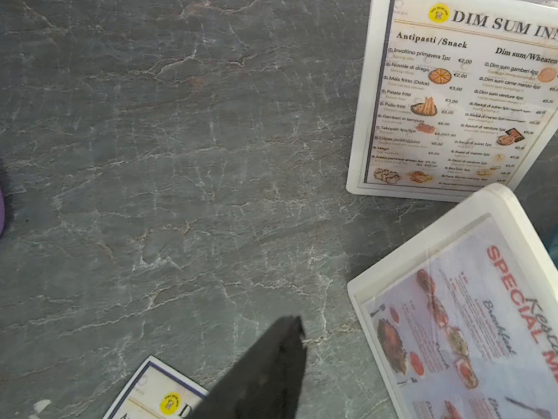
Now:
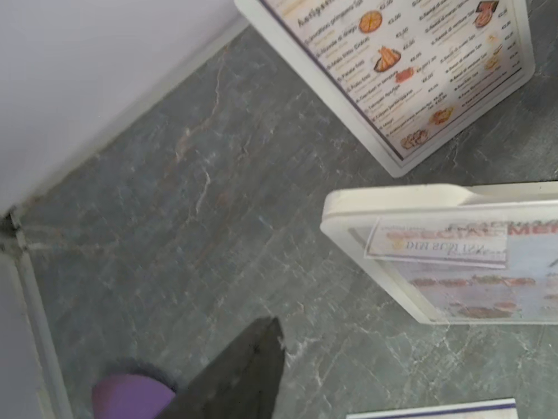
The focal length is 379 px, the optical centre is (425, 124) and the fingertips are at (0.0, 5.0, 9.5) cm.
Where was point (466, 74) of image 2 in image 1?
[461, 165]
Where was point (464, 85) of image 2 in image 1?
[453, 170]
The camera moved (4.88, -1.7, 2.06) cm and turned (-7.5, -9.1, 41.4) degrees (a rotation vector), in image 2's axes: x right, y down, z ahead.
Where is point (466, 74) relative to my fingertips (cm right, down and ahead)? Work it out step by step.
Match in image 1: (461, 165)
Lens distortion: small
Without the rotation = (461, 165) rotated by (7.5, 9.1, -41.4) degrees = (519, 63)
Shift in x = 519 - 466 = 53 px
Pixels from centre = 519 - 425 = 94 px
Depth = (focal length · move right - pixels from centre · move ahead) / shift = (379 · 4.88 - 94 · 2.06) / 53 = (1849.52 - 193.64) / 53 = 1655.88 / 53 = 31.2 cm
Right of the camera ≈ 3.4 cm
Down from the camera ≈ -3.8 cm
Offset = (right, down, depth) - fingertips = (3.4, -3.8, 31.2) - (0.0, 5.0, 9.5) = (3.4, -8.8, 21.7) cm
Would the fingertips close on that exact spot? no
